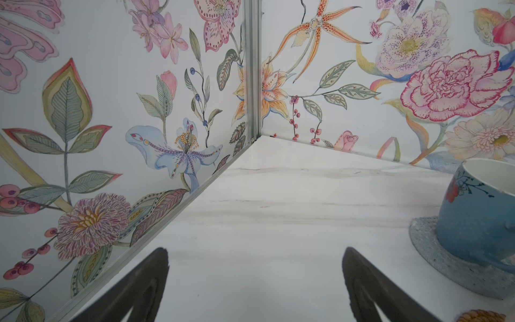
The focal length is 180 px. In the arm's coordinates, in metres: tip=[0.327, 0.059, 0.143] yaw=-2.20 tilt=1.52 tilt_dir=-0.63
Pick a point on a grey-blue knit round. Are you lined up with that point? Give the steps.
Grey-blue knit round: at (434, 251)
Where the gripper would land, going straight down: below the image
Gap right in the image ≈ 0.241 m
Gap up in the image ≈ 0.091 m
Image right, in the arm's axes = (cos(yaw), sin(yaw)) = (cos(-2.20), sin(-2.20)) = (-0.589, -0.808)
Image up, in the arm's axes = (-sin(yaw), cos(yaw)) = (0.808, -0.589)
Move = gap right * image right + gap up * image up = 0.241 * (-0.589, -0.808) + 0.091 * (0.808, -0.589) = (-0.068, -0.248) m
Target = tip + move = (0.327, 0.059) + (-0.068, -0.248) = (0.259, -0.189) m
Length of the move = sqrt((-0.068)^2 + (-0.248)^2) = 0.257 m
Lined up (within 0.02 m)? 0.257 >= 0.02, so no
